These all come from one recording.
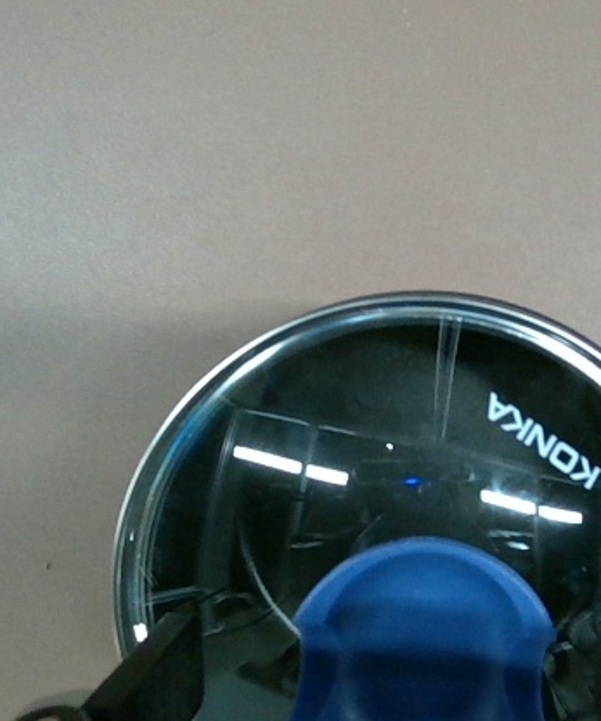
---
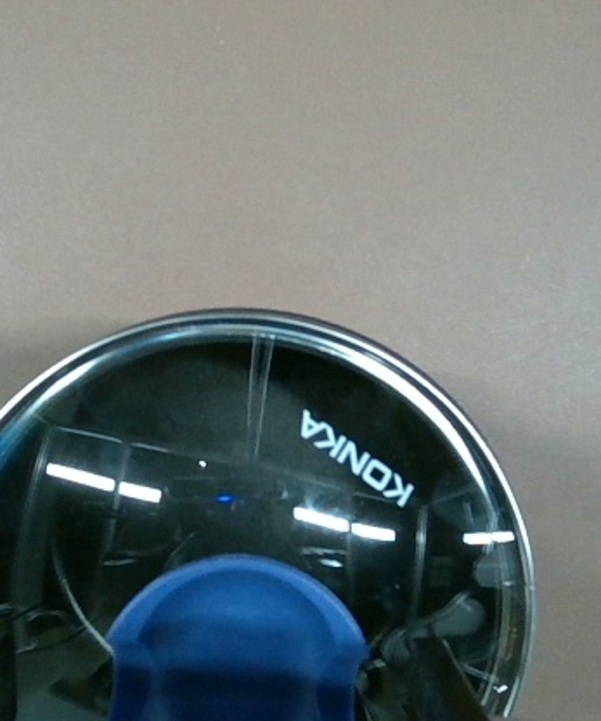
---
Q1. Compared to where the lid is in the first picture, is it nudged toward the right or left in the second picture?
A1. Left.

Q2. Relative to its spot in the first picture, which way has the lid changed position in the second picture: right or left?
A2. Left.

